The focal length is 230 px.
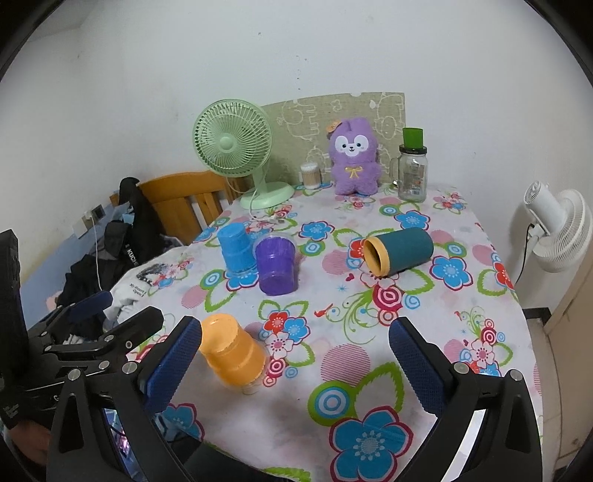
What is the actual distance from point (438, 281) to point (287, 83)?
645 millimetres

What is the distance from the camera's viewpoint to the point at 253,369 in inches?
9.09

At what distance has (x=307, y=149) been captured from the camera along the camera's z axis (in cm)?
66.4

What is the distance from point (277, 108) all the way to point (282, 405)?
72.8 cm

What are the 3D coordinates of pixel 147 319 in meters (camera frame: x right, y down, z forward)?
(-0.099, 0.044, 0.125)

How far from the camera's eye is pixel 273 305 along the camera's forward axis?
34.1cm

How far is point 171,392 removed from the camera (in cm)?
6.9

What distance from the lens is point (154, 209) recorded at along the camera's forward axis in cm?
96.5

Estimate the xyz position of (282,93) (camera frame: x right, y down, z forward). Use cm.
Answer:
(-3.8, -48.1, 56.6)

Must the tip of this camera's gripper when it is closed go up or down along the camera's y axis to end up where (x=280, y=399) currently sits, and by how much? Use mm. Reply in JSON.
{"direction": "down", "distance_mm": 128}

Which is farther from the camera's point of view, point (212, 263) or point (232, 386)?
point (212, 263)

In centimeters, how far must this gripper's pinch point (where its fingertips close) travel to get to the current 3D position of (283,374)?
15.9

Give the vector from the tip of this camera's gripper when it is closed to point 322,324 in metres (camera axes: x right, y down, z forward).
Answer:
(0.036, 0.059, 0.166)

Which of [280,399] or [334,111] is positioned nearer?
[280,399]

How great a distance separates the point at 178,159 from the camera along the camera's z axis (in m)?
0.798

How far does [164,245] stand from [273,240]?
91.0 cm

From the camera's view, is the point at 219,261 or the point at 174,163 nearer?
the point at 219,261

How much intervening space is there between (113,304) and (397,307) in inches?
29.89

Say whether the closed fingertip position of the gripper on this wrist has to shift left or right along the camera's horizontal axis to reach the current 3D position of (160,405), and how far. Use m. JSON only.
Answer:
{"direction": "left", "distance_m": 0.051}

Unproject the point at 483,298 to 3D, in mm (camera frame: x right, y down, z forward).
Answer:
(286, 68, 254)

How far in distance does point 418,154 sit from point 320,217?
288mm

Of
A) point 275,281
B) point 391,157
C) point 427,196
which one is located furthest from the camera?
point 391,157

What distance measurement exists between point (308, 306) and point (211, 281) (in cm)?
20.5

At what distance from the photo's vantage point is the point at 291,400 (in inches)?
8.52

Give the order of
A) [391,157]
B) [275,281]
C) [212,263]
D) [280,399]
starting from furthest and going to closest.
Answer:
1. [391,157]
2. [212,263]
3. [275,281]
4. [280,399]

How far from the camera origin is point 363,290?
32.9cm

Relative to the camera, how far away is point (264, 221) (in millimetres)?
571
